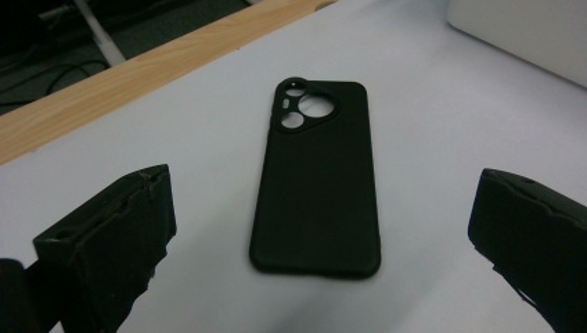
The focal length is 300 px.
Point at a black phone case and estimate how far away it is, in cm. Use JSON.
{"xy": [314, 237], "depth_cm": 17.9}
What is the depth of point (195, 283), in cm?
17.6
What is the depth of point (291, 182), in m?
0.202
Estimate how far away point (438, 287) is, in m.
0.169
